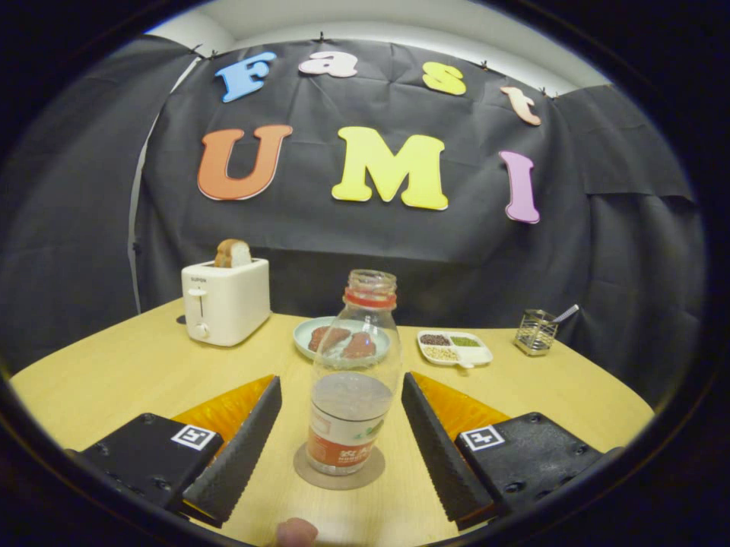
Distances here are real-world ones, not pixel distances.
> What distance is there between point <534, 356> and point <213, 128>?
125.9 cm or so.
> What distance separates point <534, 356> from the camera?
I'd say 47.9 cm.
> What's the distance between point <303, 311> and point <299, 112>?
approx 74.4 cm
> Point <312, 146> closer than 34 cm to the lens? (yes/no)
No.
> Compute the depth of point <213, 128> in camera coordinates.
60.7 cm, roughly.
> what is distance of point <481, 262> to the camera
Depth: 72.9 cm.
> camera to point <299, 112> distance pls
About 64.1 cm from the camera.
